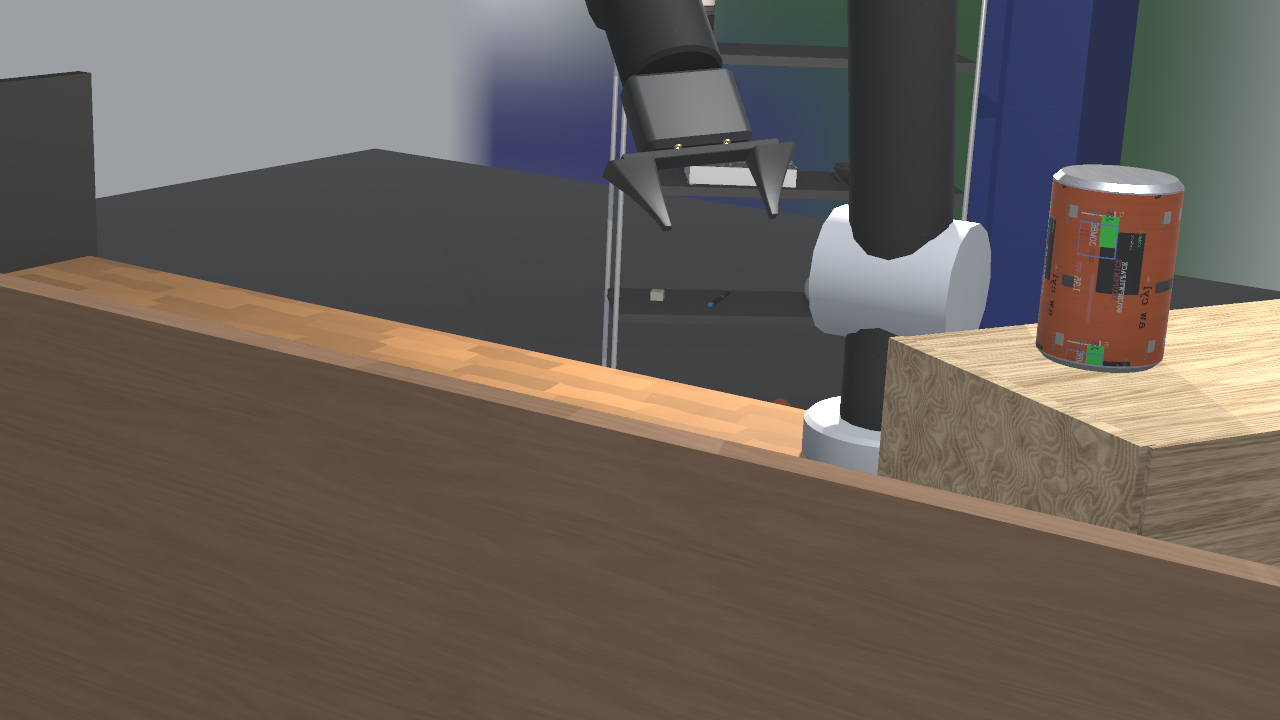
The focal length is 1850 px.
Which one is closer up, pixel <854, 348> or the can located at <1109, 267>? Use a full sentence. Depth-wise, of pixel <854, 348> and the can located at <1109, 267>, the nearer is the can located at <1109, 267>.
is pixel <276, 311> further away than 370cm from cam
Yes or no? No.
Pixel <1068, 145> is how far from the camera? Tell me briefly. The camera depth at pixel <1068, 145> is 364cm.
what is distance of pixel <865, 411> to the camera
Tell me briefly. Pixel <865, 411> lies at roughly 149cm from the camera.
Is pixel <1040, 506> more than 200cm from where the picture was taken? Yes or no? No.
How far is the can located at <1109, 267> located from pixel <865, 411>? Use a full sentence. The Euclidean distance from the can located at <1109, 267> to pixel <865, 411> measures 46cm.
Which object, pixel <329, 291> or pixel <1053, 83>, has more distance to the camera? Use a full sentence. Between pixel <329, 291> and pixel <1053, 83>, the object deeper in the scene is pixel <329, 291>.
